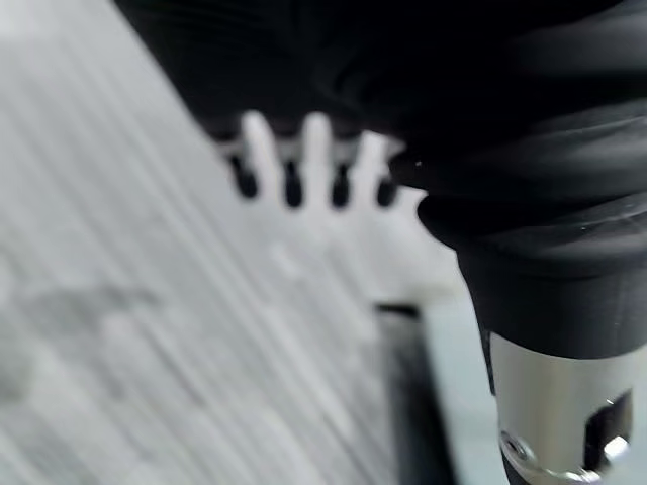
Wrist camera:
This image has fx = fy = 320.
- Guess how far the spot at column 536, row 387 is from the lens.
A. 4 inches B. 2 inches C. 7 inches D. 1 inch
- A.
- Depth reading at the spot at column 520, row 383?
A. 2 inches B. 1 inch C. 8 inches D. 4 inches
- D.
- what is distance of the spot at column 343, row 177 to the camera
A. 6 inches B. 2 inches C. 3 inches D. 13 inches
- A.
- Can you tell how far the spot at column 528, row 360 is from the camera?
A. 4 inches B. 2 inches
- A.
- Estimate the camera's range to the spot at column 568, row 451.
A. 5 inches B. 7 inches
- A.
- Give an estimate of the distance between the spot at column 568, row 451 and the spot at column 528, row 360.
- 3 inches
